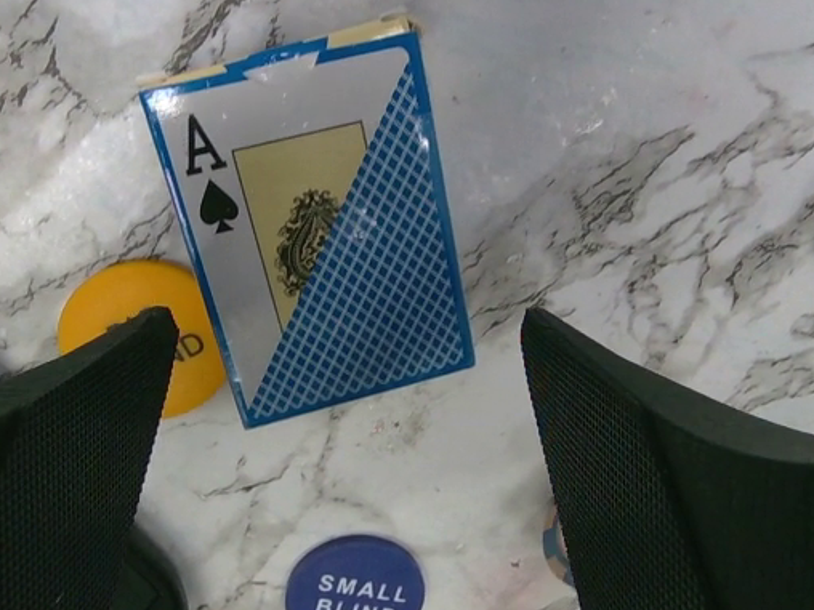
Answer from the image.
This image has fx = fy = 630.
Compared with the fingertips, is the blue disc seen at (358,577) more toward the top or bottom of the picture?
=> bottom
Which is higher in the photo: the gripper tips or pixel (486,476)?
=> the gripper tips
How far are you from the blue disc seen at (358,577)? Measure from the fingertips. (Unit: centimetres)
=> around 11.4 centimetres
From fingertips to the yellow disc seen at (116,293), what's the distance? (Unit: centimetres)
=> around 7.0 centimetres
